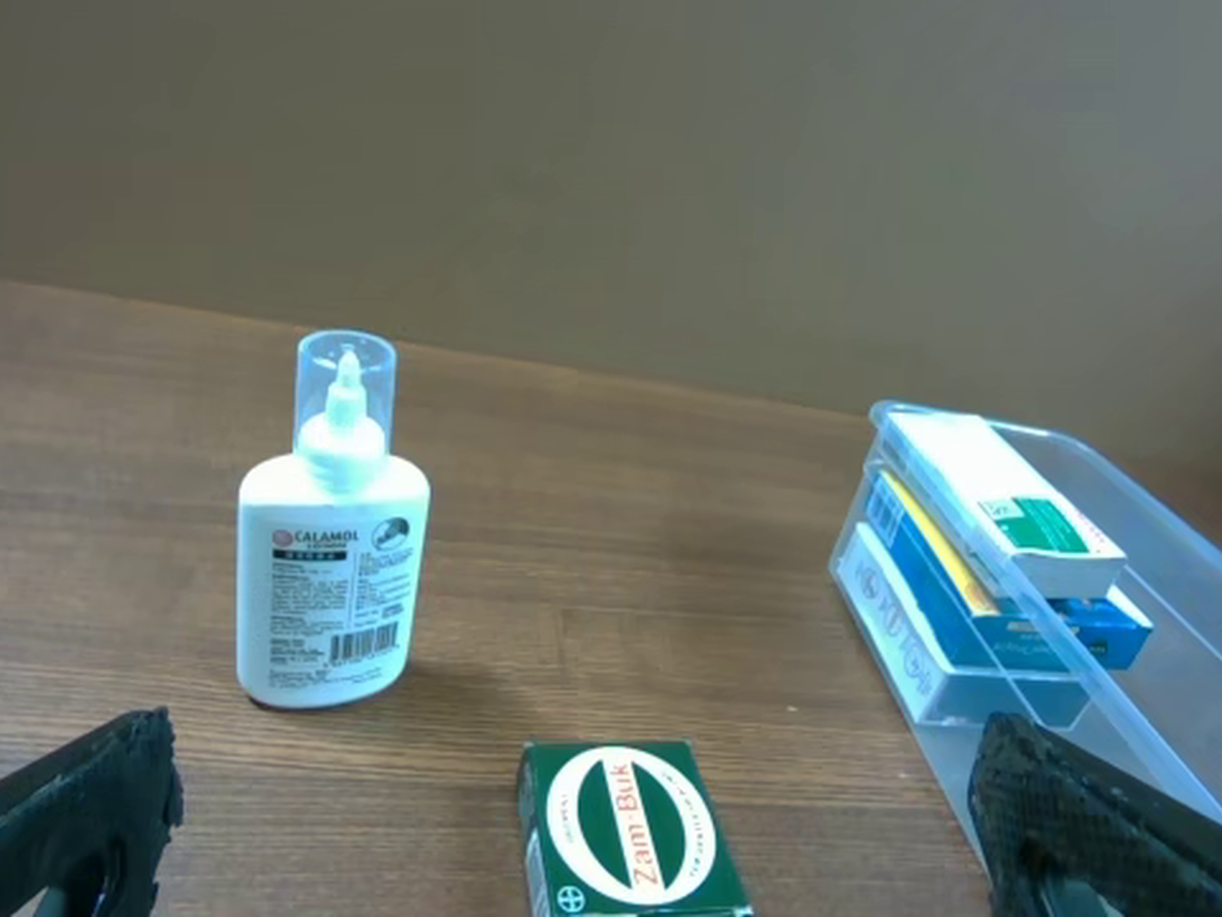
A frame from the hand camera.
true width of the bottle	60 mm
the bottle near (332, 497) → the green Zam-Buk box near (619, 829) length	139 mm
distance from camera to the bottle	263 mm
